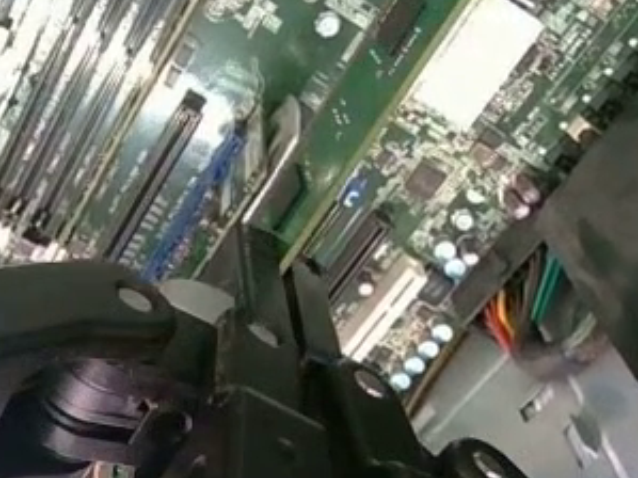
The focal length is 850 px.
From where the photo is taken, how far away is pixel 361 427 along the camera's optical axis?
0.115m

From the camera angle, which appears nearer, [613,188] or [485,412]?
[613,188]

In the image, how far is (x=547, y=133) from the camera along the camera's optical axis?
315 millimetres

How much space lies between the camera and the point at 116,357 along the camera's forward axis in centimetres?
10.8

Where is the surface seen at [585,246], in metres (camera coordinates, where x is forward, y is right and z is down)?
(0.267, 0.079, 0.003)

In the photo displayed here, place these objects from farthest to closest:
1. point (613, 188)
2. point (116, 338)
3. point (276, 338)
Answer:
point (613, 188)
point (276, 338)
point (116, 338)

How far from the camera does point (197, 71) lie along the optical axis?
298mm

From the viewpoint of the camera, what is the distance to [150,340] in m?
0.112

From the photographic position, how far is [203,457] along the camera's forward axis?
0.300ft

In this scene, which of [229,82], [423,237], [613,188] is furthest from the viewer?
[423,237]

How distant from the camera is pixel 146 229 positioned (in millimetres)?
321

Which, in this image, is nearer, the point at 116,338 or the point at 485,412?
the point at 116,338

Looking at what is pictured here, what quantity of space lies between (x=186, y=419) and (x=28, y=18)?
21.2cm

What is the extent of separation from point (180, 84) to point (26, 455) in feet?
0.711

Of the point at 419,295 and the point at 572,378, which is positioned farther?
the point at 419,295

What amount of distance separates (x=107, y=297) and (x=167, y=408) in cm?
1.7

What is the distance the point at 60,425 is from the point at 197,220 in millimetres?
202

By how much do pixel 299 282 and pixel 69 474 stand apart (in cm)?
6.3

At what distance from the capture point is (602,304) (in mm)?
247

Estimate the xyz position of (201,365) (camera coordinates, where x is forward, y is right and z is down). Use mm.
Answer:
(119, -17, 18)

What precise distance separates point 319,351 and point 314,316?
0.035 feet

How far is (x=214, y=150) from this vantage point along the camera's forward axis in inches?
12.20

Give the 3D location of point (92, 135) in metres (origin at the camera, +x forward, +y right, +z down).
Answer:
(0.303, -0.082, -0.038)
